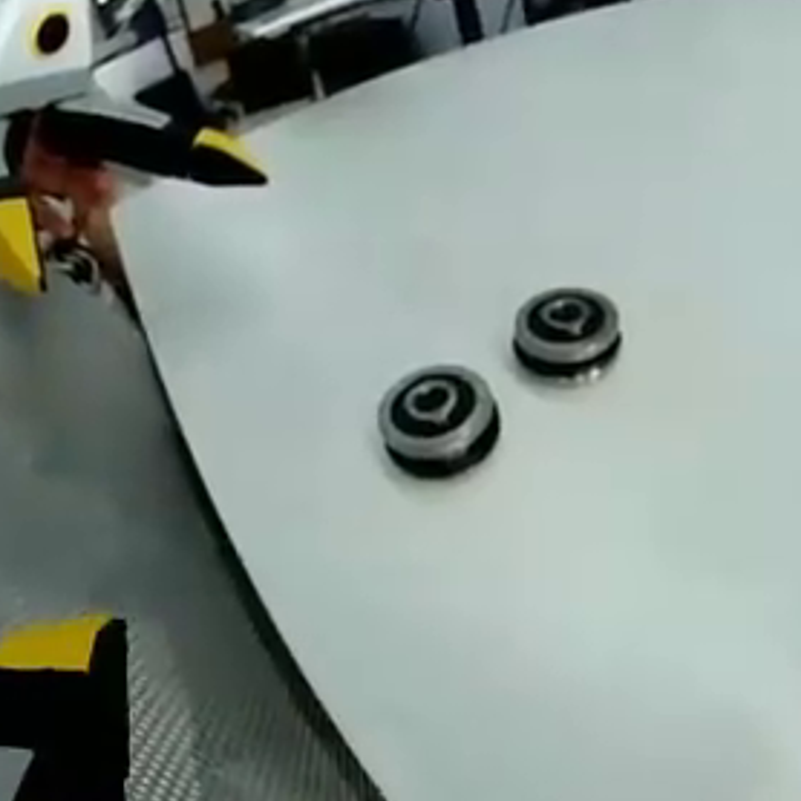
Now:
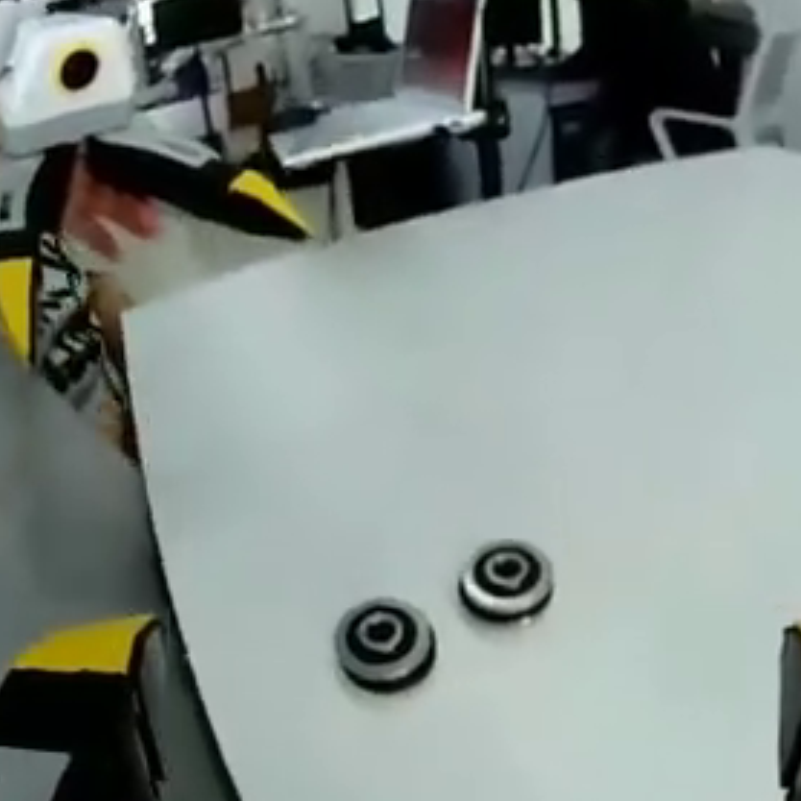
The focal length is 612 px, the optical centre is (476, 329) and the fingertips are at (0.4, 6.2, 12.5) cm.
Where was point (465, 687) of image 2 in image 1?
[530, 461]
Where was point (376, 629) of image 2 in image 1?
[425, 399]
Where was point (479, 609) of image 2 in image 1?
[539, 363]
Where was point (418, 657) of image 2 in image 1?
[478, 425]
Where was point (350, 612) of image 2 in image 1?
[393, 387]
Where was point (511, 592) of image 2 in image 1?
[574, 337]
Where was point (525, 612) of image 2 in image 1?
[593, 360]
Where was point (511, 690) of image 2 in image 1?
[581, 464]
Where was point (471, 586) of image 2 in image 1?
[527, 337]
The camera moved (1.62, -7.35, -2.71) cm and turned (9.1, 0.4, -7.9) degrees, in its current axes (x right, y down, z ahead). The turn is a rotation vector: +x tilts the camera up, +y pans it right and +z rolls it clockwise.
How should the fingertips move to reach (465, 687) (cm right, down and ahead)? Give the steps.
Match in image 1: (530, 461)
Lens distortion: too large to triangulate
Estimated depth ≈ 23.0 cm
Right of the camera ≈ -0.5 cm
Down from the camera ≈ 15.3 cm
Offset = (right, down, depth) - fingertips = (-0.5, 15.3, 23.0) - (0.4, 6.2, 12.5) = (-0.9, 9.1, 10.5) cm
If I closed now, would that point be between the fingertips? no
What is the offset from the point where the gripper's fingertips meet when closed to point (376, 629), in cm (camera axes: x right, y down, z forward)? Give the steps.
Match in image 1: (425, 399)
Lens distortion: too large to triangulate
Estimated depth ≈ 23.9 cm
Right of the camera ≈ -4.3 cm
Down from the camera ≈ 12.9 cm
Offset = (right, down, depth) - fingertips = (-4.3, 12.9, 23.9) - (0.4, 6.2, 12.5) = (-4.7, 6.7, 11.4) cm
If I closed now, would that point be between the fingertips? no
